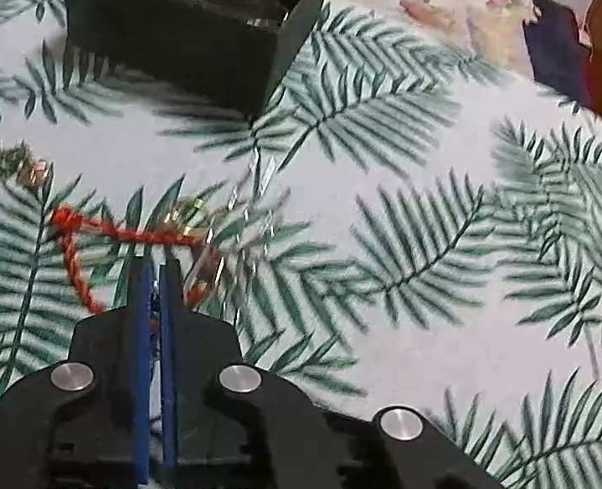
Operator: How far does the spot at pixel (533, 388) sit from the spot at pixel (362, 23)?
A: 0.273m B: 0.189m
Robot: A
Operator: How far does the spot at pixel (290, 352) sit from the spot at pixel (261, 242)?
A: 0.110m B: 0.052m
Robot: B
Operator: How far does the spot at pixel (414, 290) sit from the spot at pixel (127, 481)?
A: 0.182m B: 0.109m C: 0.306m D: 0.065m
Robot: A
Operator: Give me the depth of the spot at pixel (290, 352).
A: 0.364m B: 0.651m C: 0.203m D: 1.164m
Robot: C
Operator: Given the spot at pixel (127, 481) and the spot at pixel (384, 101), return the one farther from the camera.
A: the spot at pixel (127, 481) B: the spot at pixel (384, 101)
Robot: B
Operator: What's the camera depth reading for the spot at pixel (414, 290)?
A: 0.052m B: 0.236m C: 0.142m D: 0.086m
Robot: B
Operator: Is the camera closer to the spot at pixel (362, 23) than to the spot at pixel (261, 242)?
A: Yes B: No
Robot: B
